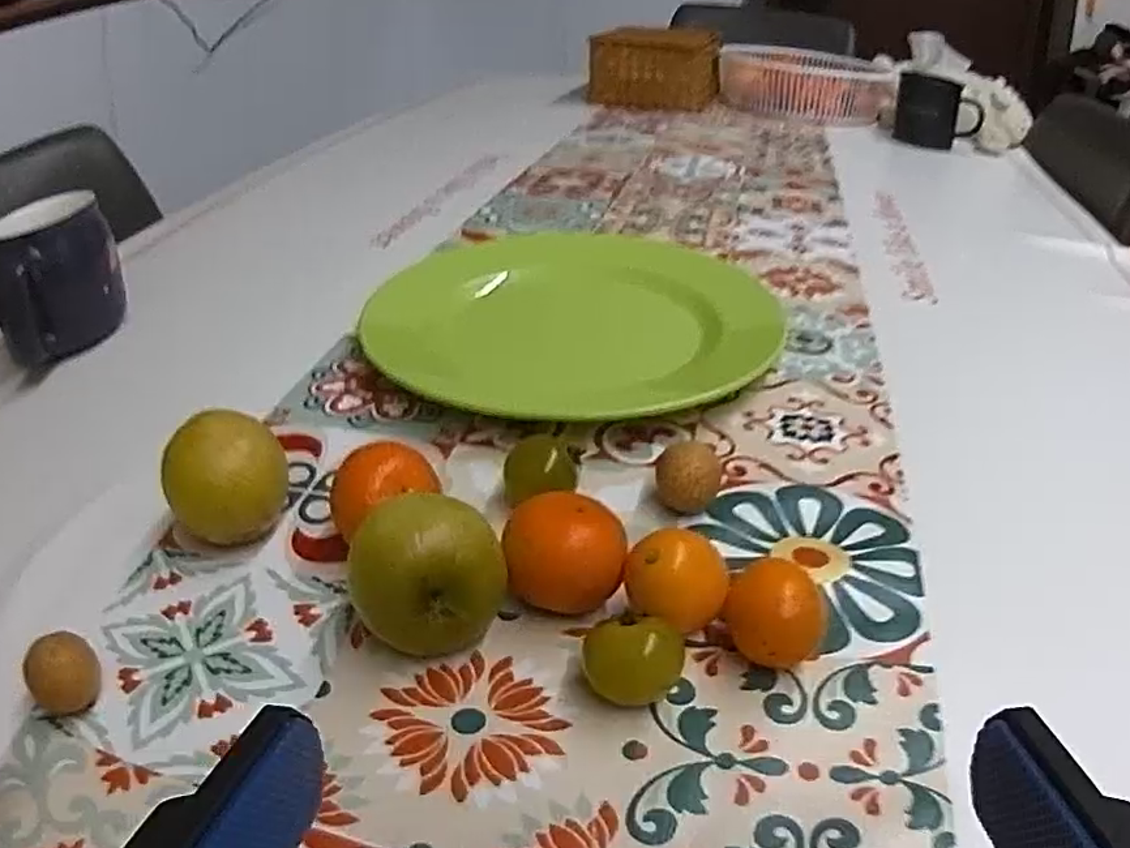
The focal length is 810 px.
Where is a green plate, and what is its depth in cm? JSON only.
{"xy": [522, 326], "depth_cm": 41.6}
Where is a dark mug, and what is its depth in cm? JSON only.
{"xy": [59, 296], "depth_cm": 36.8}
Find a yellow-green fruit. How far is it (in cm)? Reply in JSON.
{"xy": [226, 467], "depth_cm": 25.3}
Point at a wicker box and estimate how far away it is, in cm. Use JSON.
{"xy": [638, 67], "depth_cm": 95.5}
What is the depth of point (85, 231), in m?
0.371
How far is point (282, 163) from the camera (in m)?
0.741
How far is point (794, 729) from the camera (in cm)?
22.7
